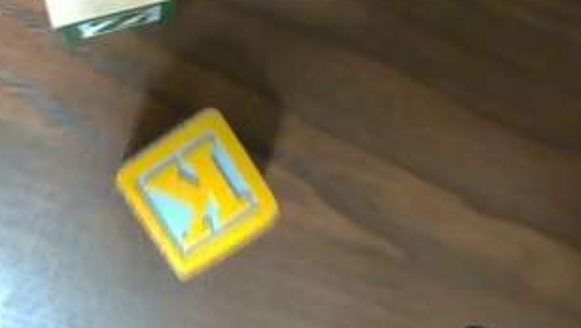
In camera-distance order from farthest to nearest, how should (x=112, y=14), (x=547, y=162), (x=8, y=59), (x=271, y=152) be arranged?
(x=547, y=162), (x=271, y=152), (x=8, y=59), (x=112, y=14)

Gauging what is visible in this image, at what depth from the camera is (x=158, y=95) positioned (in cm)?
17.1

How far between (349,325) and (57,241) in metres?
0.090

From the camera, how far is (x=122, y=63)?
168mm

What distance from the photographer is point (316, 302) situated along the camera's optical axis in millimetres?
187

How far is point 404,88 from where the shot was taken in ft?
0.621

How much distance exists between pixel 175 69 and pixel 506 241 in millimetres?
113

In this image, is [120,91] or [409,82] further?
[409,82]

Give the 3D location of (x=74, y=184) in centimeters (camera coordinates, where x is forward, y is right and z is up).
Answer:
(16.8, -6.1, -0.6)

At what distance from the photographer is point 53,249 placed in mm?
167

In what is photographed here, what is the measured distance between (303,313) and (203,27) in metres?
0.089

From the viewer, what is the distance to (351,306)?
0.623 ft

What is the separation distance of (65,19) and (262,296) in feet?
0.318

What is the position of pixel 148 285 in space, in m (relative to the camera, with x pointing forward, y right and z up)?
(0.175, -0.041, -0.035)

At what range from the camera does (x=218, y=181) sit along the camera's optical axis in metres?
0.148

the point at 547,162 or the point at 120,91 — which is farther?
the point at 547,162

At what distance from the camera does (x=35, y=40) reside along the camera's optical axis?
0.162 metres

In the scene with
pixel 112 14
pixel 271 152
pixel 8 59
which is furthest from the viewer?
pixel 271 152

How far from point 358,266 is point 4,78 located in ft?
0.382

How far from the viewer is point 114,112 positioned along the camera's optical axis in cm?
16.9

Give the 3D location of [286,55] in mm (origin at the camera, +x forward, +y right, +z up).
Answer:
(180, -2, 31)

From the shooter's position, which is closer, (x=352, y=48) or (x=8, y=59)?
(x=8, y=59)

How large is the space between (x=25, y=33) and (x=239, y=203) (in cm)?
7.7
